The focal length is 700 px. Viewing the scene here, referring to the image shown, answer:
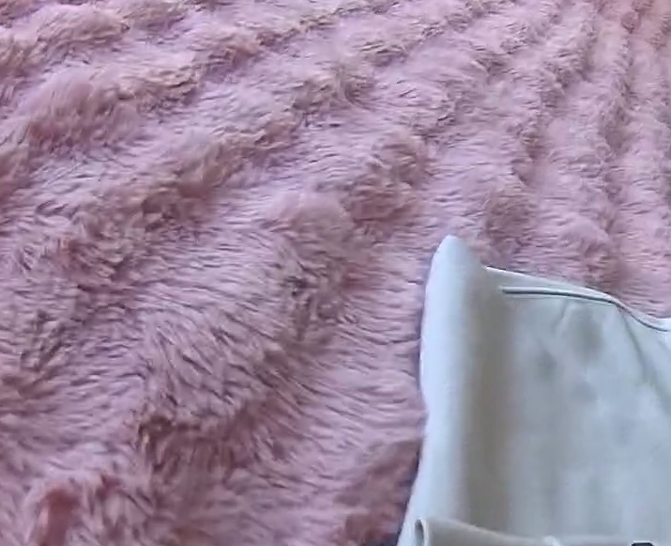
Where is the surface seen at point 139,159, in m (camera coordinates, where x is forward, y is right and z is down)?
(0.297, -0.087, -0.051)

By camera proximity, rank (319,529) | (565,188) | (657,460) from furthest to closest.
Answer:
(565,188) > (657,460) > (319,529)

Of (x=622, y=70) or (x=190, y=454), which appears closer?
(x=190, y=454)

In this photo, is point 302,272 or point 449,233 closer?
point 302,272

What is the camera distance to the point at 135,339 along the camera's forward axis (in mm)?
235

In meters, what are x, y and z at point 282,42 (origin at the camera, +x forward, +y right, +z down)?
(0.461, -0.042, -0.156)

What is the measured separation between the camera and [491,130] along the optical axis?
19.16 inches

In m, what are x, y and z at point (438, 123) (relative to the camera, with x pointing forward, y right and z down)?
(0.456, 0.065, -0.100)

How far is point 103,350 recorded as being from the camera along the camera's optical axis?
22.9 centimetres

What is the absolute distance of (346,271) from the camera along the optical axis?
298 mm

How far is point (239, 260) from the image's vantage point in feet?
0.904

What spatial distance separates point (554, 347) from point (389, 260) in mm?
85

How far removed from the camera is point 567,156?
0.507m

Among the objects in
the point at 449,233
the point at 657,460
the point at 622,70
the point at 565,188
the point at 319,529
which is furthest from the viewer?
the point at 622,70

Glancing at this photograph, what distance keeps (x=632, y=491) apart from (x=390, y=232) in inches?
6.45

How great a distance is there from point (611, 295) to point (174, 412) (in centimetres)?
26.5

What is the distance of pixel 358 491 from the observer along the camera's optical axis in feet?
0.713

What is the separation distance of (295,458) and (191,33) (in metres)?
0.295

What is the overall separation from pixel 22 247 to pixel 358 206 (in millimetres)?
160

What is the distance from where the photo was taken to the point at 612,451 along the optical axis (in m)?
0.267

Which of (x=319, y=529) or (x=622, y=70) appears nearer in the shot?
(x=319, y=529)

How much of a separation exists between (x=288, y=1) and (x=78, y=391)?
409 millimetres

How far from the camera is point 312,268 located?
287mm
